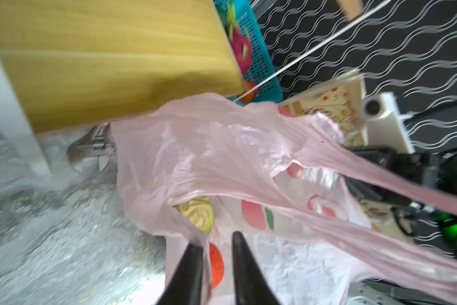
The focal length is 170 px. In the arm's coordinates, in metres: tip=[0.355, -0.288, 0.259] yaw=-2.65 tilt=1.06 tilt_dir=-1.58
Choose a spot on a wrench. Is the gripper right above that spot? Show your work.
Wrench: pixel (94, 146)
Going straight down, the gripper lands at: (114, 230)
Offset right in the image ≈ -0.054 m
Offset up in the image ≈ 0.114 m
Image right, in the arm's axes = (cos(yaw), sin(yaw)) = (cos(-2.65), sin(-2.65)) = (-0.882, -0.472)
Image up, in the arm's axes = (-sin(yaw), cos(yaw)) = (0.472, -0.882)
Move = offset right × image right + offset up × image up = -0.054 × (-0.882, -0.472) + 0.114 × (0.472, -0.882) = (0.101, -0.075) m
Target = tip + move = (0.355, -0.288) + (0.101, -0.075) = (0.456, -0.363) m
Distance to move = √(0.101² + (-0.075)²) = 0.126 m
Lined up (within 0.02 m)? 0.126 ≥ 0.02, so no
